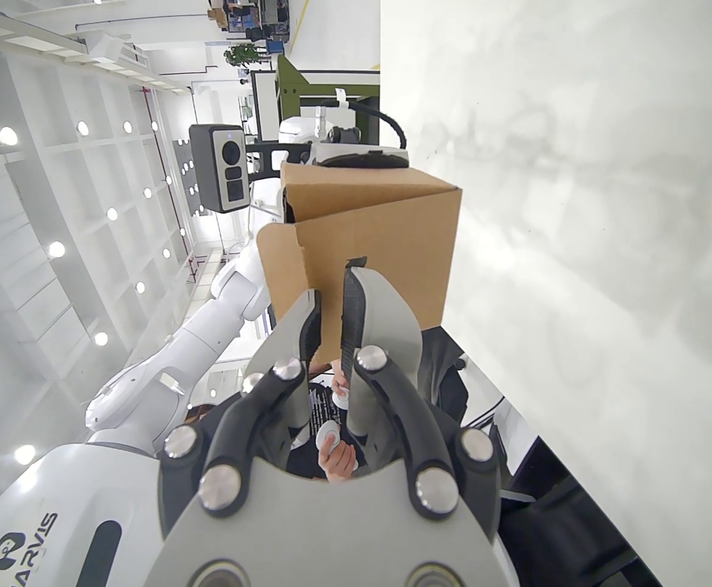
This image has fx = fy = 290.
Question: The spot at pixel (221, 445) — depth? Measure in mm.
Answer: 63 mm

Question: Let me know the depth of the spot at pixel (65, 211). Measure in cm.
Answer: 379.0 cm

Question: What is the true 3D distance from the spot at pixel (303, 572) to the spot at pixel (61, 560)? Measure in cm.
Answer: 33.9 cm

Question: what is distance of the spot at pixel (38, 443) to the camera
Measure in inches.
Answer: 123.5 in

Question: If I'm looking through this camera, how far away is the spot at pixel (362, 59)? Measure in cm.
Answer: 192.5 cm

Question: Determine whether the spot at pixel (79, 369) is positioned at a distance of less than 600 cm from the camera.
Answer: yes

